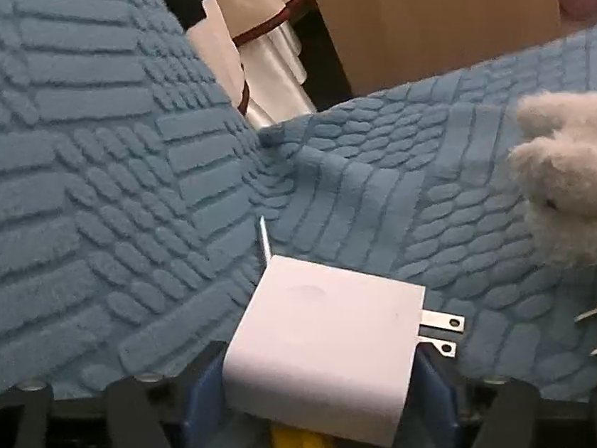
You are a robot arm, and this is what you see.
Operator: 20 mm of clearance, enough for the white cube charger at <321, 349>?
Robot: no
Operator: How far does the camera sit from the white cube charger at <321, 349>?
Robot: roughly 0.127 m
